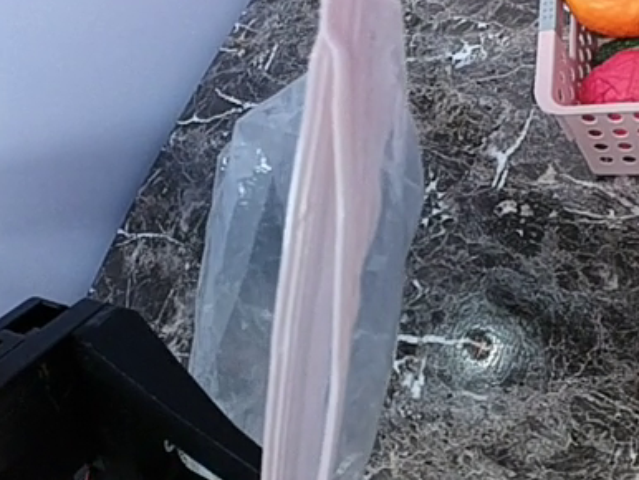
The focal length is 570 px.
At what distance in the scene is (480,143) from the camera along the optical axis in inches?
16.13

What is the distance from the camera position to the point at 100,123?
2.295 ft

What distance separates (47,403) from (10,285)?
0.616 meters

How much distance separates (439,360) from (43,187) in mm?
544

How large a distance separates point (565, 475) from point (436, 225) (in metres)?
0.197

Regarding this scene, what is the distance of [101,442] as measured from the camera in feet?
0.466

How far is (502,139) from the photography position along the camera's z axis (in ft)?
1.310

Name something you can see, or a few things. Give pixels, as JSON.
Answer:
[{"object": "pink zipper", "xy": [323, 297]}]

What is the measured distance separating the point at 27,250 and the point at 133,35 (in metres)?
0.317

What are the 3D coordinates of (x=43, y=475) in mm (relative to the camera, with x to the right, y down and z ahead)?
(-74, 61, 129)

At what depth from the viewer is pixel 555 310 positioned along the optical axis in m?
0.323

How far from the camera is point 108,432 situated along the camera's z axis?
5.43 inches

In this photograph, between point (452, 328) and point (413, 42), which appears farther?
point (413, 42)

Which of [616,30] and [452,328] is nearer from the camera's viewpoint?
[616,30]

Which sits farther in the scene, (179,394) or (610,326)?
(610,326)

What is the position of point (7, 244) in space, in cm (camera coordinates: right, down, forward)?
(-39.1, -0.2, 63.9)

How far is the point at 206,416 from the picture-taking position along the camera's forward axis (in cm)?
12.3

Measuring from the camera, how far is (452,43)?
47.2 centimetres
